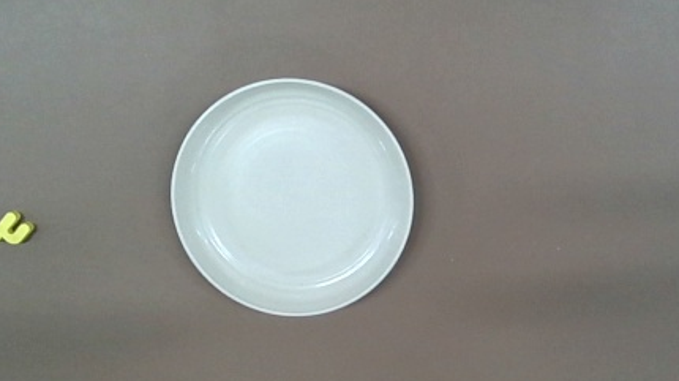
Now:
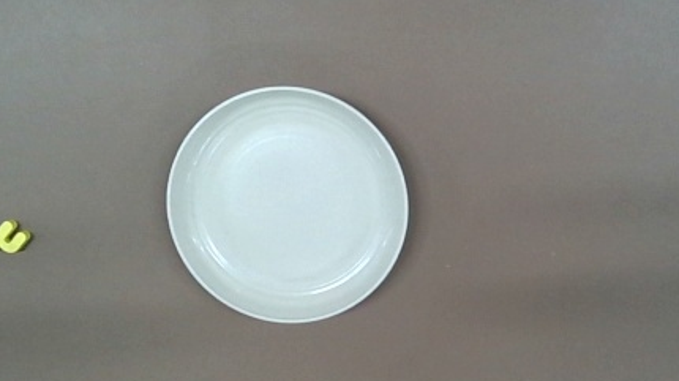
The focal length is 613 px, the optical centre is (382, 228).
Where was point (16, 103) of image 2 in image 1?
[20, 94]
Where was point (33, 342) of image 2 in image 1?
[36, 333]
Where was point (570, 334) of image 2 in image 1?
[574, 329]
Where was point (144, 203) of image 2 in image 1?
[148, 195]
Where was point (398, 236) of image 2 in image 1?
[403, 229]
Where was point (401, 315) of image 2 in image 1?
[405, 309]
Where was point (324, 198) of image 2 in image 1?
[329, 191]
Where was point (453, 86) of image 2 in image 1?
[460, 79]
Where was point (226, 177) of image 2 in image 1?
[231, 170]
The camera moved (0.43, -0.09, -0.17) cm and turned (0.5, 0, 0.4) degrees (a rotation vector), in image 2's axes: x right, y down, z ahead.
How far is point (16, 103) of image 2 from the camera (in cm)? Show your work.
Same point in image 1: (20, 94)
Lens distortion: small
Without the rotation = (20, 94) rotated by (-0.5, 0, -0.4) degrees = (20, 102)
Disparity in x = 20 - 16 = 4 px, too small to triangulate
Estimated depth ~ 50.4 cm
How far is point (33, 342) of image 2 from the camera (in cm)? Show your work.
Same point in image 1: (36, 333)
Lens distortion: small
Without the rotation = (36, 333) rotated by (-0.5, 0, -0.4) degrees = (36, 341)
Disparity in x = 36 - 33 = 3 px, too small to triangulate
Estimated depth ~ 55.5 cm
